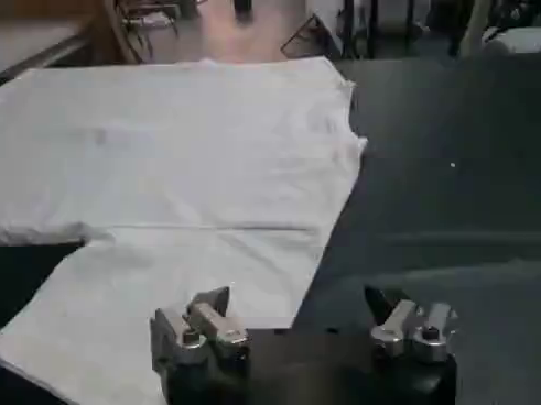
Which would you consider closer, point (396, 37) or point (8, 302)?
point (8, 302)

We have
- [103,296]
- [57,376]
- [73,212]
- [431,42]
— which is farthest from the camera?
[431,42]

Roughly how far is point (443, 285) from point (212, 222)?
19.3 centimetres

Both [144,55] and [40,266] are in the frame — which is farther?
[144,55]

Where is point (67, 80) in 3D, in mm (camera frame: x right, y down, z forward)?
(-368, -221, 660)

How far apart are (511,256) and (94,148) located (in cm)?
45.8

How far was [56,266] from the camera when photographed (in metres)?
0.30

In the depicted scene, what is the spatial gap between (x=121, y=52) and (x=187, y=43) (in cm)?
298.8

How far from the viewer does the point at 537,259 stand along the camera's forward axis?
0.844 ft

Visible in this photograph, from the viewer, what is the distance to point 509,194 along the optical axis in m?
0.32

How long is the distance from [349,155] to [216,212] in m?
0.15

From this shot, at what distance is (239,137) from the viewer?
17.23 inches

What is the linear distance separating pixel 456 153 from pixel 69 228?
0.39 metres

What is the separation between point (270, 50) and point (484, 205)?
11.066 feet

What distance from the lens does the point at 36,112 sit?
1.841ft

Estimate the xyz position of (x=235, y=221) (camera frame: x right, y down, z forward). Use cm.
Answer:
(-3.1, 1.7, 31.9)

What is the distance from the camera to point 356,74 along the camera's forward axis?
56.1 centimetres

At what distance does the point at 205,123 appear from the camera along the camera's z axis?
0.47 m

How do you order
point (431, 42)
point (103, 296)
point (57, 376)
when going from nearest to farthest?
1. point (57, 376)
2. point (103, 296)
3. point (431, 42)

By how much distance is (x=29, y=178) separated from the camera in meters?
0.41

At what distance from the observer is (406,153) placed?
382mm

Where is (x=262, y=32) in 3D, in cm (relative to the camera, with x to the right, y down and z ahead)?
(-7.9, -181.7, 385.2)

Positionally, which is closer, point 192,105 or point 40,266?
point 40,266
